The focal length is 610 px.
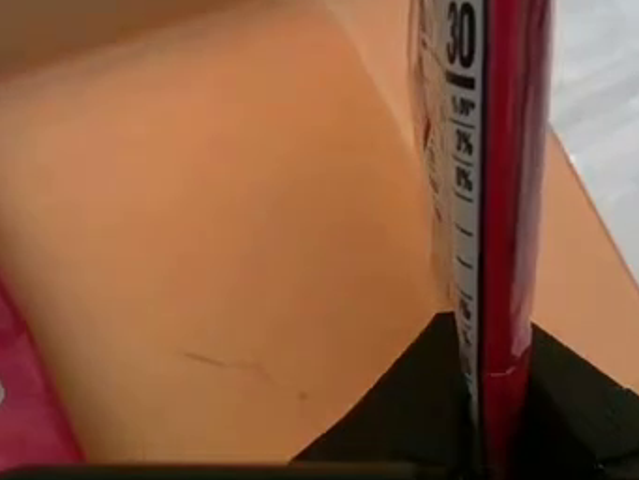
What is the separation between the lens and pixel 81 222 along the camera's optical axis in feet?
0.618

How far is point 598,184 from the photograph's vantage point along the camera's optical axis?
22.3 cm

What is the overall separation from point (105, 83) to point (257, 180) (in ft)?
0.175

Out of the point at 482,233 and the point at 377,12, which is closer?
the point at 482,233

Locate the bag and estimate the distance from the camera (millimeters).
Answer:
[495, 370], 69 millimeters

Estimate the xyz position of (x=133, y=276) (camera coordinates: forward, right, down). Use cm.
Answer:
(18.6, -5.2, 1.1)

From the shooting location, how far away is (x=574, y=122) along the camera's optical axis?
0.225 m

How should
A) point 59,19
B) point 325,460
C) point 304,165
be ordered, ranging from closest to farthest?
point 325,460 → point 59,19 → point 304,165

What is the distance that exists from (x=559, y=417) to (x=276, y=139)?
15.5 cm

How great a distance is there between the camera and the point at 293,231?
0.654 feet

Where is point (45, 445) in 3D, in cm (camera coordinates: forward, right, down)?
(15.5, -6.3, 4.8)

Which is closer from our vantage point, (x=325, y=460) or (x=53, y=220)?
(x=325, y=460)

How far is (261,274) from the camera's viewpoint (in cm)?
19.4

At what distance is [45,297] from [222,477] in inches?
6.42

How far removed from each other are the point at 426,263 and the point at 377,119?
53mm

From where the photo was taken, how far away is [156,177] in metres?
0.193

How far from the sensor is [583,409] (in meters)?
0.063

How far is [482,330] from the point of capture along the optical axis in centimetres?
6.8
